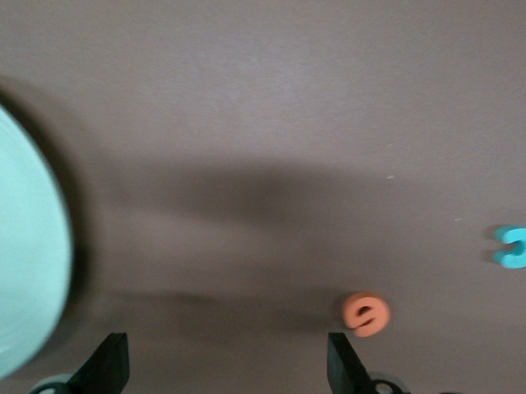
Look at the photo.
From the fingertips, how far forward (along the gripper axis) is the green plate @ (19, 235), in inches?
The axial distance from the jaws to the green plate @ (19, 235) is 1.4in.

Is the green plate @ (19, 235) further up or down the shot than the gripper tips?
The green plate @ (19, 235) is further up in the shot.

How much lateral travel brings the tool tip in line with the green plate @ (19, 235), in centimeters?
The lateral move that lines the hand up with the green plate @ (19, 235) is 12.5cm to the left.

